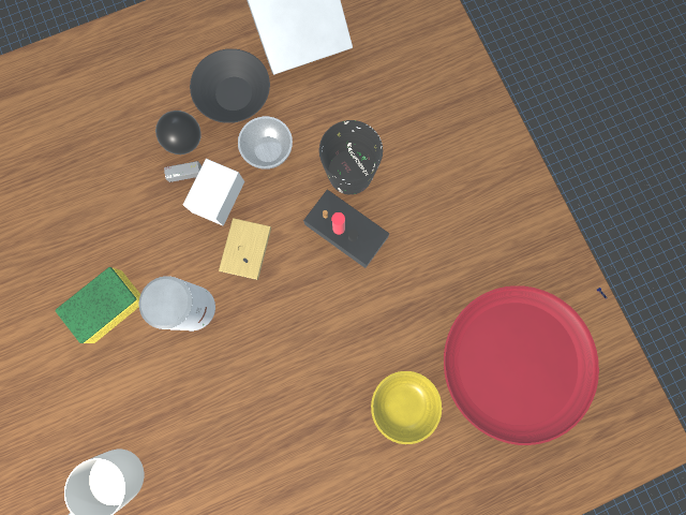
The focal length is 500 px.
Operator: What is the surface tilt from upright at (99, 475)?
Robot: 90°.
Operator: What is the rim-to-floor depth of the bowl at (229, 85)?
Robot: 2.6 cm.
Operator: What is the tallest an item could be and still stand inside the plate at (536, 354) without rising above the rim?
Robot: 1.3 cm.
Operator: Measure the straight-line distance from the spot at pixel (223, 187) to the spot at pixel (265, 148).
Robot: 10.1 cm.
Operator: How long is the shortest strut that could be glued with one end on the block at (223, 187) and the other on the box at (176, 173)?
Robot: 1.0 cm.
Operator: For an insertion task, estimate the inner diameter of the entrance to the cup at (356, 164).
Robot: 8.4 cm.
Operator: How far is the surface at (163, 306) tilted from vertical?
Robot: 90°.
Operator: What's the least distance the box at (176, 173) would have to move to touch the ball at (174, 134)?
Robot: 1.3 cm.
